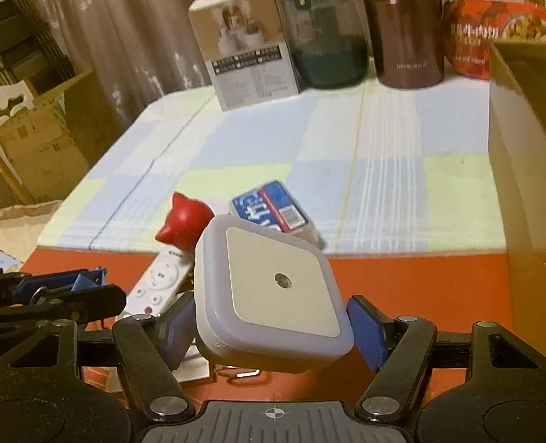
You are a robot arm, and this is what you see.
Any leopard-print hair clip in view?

no

Tell me how much more distant the surface at 96,198 is than the white square night light near 273,299. In m, please.

about 0.364 meters

